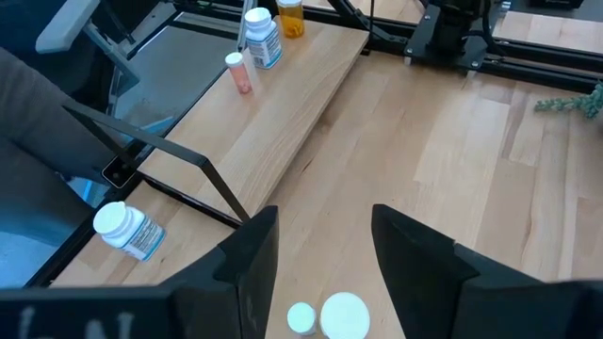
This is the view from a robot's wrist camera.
(1) If this picture were rotated 90 degrees clockwise, which of the white round bottle cap at (344, 314) or the small bottle at (130, 232) would be further left?
Solution: the white round bottle cap
(2) If I poke the left side of the small bottle at (130, 232), as seen in the image, does it move closer to the white round bottle cap at (344, 314)?
Solution: yes
(3) Suppose the photo fades out column by column, beginning on the left. Is the wide white cap at (109, 217) gone before the middle of the picture?
Solution: yes
(4) Taking the gripper as zero, is the wide white cap at (109, 217)'s sideways error toward the camera's left or right?
Solution: left
(5) If the white round bottle cap at (344, 314) had been mistakenly moved to exactly where the small bottle at (130, 232) is, which way would it need to go back in the image, left or right?
Solution: right
(6) After turning the picture upside down, would the wide white cap at (109, 217) end up nearer the top edge than the white round bottle cap at (344, 314)?
Solution: no
